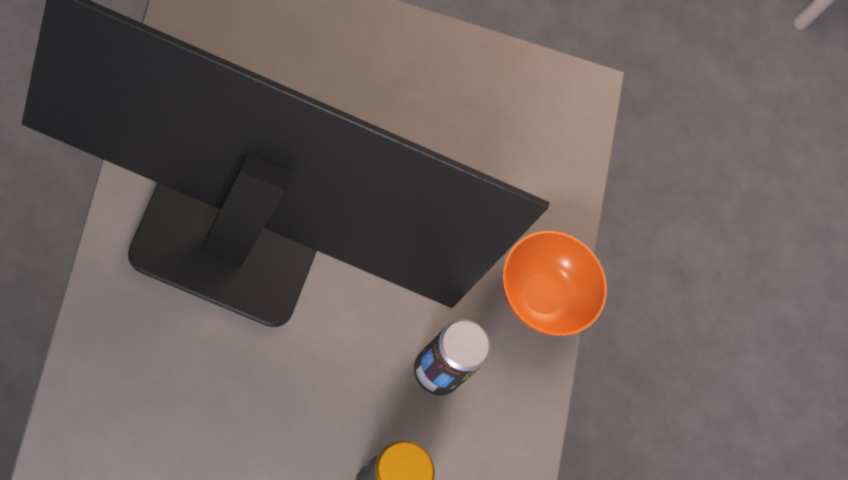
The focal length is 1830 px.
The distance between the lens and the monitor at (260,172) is 2.06 m.
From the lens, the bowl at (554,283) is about 2.42 m away.
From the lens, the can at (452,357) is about 2.22 m away.
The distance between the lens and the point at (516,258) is 2.40 m.
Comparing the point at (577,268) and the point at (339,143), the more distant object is the point at (577,268).
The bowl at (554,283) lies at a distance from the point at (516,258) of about 0.07 m.
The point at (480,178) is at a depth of 1.94 m.
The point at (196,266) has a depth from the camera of 2.28 m.
